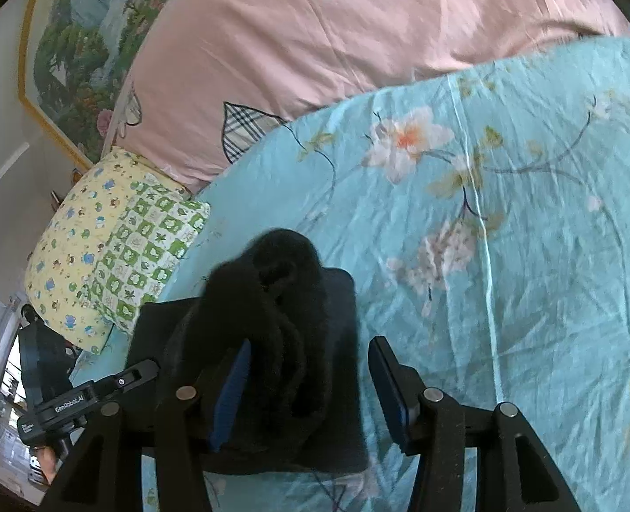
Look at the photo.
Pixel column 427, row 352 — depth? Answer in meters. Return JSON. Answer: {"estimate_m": 0.126}
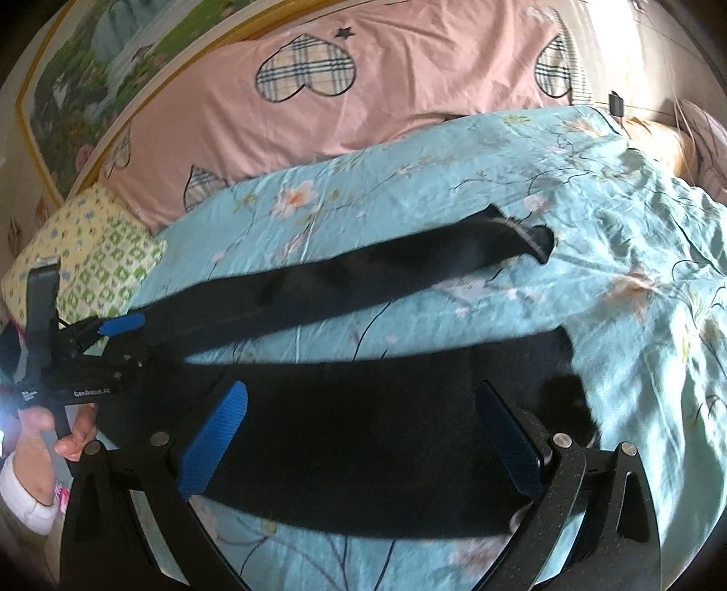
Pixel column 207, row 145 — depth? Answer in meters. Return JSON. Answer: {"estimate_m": 0.497}
